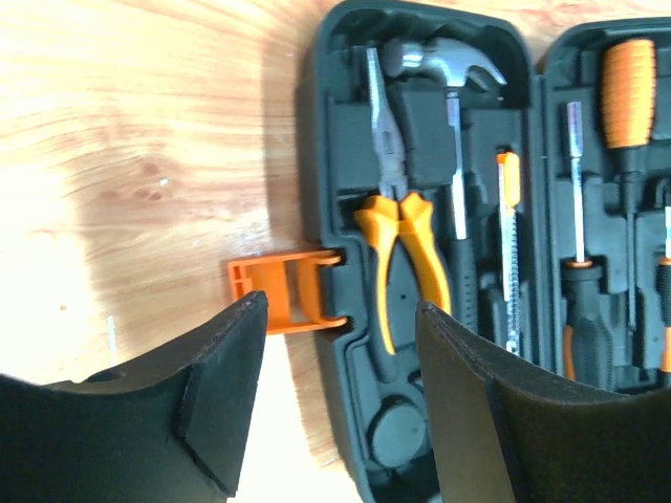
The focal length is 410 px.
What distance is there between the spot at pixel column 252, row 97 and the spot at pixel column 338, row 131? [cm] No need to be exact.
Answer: That's roughly 4 cm.
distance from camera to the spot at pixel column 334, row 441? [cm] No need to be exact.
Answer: 22 cm.
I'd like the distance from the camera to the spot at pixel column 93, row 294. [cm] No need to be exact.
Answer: Close to 16 cm.
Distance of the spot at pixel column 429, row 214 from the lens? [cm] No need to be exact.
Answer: The camera is 21 cm from the spot at pixel column 429, row 214.
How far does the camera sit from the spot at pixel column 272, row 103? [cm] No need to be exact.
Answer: Close to 19 cm.
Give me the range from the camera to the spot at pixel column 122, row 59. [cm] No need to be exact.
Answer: Somewhere near 16 cm.
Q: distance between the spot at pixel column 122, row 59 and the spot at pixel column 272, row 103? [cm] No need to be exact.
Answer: roughly 6 cm
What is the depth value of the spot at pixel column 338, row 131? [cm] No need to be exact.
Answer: Around 18 cm.
